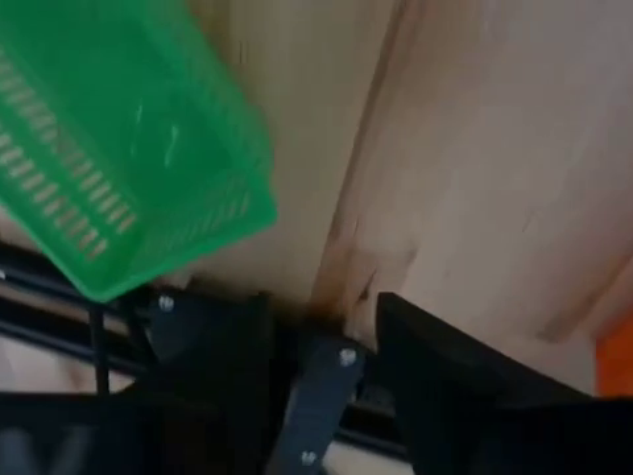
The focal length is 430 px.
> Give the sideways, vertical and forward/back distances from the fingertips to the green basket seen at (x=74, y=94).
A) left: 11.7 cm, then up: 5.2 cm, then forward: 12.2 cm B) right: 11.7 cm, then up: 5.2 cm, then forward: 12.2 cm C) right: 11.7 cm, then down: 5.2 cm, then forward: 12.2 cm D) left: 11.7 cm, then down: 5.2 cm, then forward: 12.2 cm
A) left: 11.7 cm, then up: 5.2 cm, then forward: 12.2 cm
